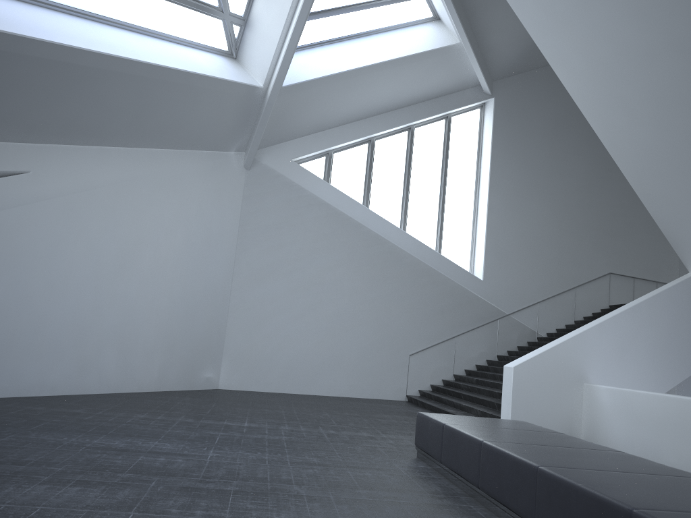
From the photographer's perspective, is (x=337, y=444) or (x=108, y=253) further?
(x=108, y=253)

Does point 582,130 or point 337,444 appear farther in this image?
point 582,130

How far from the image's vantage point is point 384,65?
15.4m

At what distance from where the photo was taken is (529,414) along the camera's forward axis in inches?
402

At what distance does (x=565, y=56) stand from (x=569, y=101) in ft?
33.3

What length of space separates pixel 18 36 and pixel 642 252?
19797mm

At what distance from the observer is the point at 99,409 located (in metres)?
9.16

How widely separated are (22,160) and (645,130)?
10.7m

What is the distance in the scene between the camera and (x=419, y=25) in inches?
644

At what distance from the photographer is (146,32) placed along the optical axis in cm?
1135

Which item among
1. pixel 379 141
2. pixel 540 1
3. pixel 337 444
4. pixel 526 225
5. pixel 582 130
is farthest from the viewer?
pixel 582 130

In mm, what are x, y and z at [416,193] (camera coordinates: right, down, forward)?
(2140, -1976, 18159)

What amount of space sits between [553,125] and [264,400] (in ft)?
44.0

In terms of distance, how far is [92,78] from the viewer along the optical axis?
389 inches

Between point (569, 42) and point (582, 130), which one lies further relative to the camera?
point (582, 130)

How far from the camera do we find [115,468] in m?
5.53

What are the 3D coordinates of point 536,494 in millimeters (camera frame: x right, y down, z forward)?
(1421, 1747, 4446)

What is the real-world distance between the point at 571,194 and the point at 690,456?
42.8 feet

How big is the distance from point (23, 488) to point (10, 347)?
572cm

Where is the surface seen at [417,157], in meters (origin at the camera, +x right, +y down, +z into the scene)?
(2.20, -3.11, 18.30)

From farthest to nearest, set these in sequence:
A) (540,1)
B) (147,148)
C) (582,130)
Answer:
(582,130)
(147,148)
(540,1)

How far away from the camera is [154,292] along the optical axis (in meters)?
12.5

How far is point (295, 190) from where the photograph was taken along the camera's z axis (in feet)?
52.2
